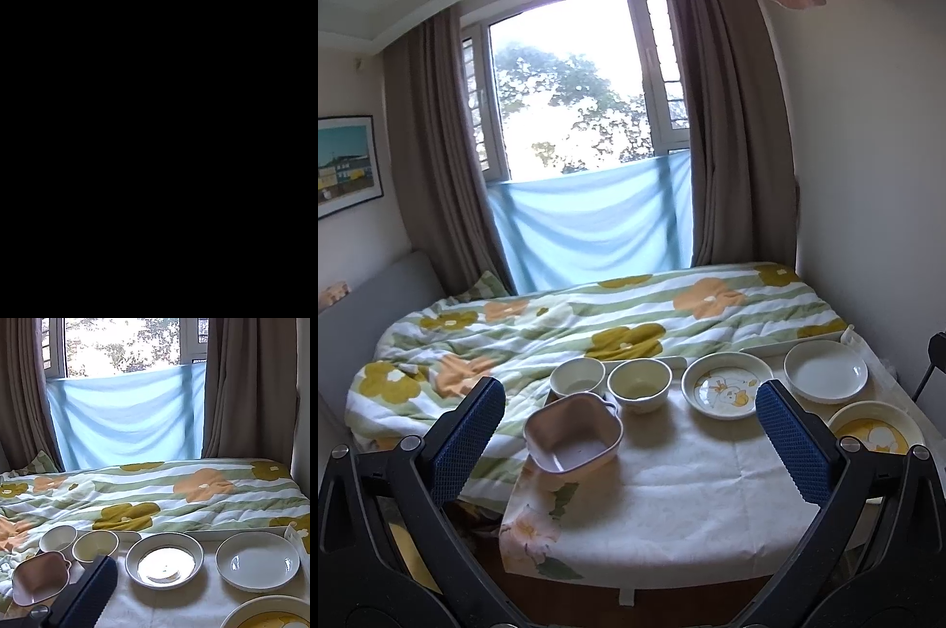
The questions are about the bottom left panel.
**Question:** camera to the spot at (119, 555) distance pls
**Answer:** 58.0 cm.

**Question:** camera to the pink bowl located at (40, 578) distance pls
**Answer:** 52.0 cm.

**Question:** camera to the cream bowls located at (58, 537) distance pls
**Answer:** 63.7 cm.

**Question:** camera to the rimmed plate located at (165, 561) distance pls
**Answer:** 54.3 cm.

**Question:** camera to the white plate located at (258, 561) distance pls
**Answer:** 48.8 cm.

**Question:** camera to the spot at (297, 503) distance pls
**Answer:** 92.8 cm.

